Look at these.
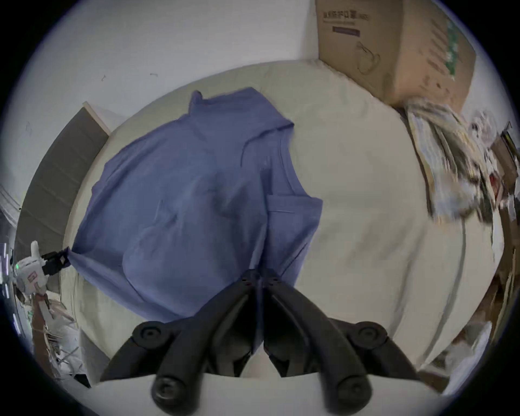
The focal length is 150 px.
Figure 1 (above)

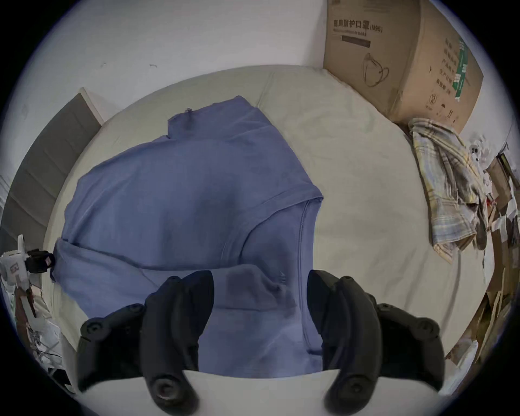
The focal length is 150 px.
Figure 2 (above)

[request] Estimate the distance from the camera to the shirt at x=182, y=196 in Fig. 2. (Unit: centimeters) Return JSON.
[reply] {"answer_cm": 19.4}
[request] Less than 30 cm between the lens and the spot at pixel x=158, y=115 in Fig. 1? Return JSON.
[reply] {"answer": false}
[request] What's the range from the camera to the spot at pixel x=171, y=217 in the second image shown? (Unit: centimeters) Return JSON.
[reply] {"answer_cm": 20.1}
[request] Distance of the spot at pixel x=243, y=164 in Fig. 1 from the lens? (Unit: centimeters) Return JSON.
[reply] {"answer_cm": 21.8}
